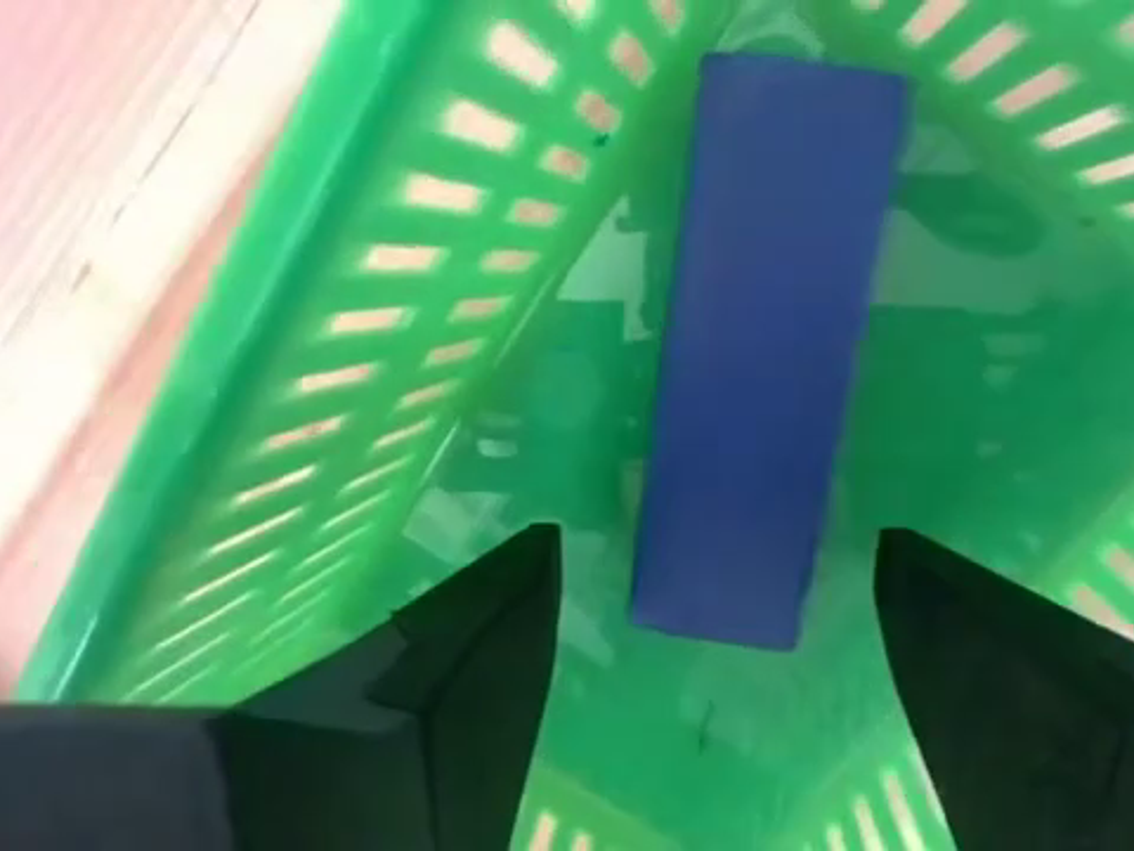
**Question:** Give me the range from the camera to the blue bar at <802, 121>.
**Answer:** ~4in

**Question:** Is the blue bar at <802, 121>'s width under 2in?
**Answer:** yep

